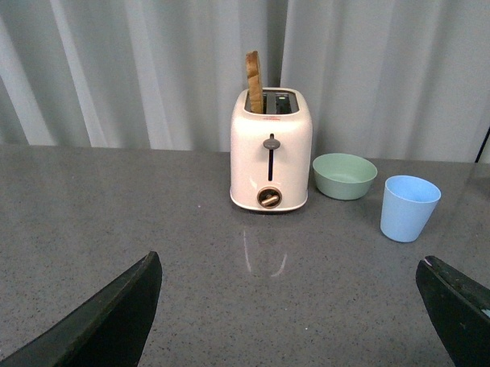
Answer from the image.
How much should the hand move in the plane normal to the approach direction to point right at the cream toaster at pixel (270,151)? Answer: 1.0 centimetres right, 10.9 centimetres down
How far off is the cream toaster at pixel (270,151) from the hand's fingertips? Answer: 38.2 centimetres
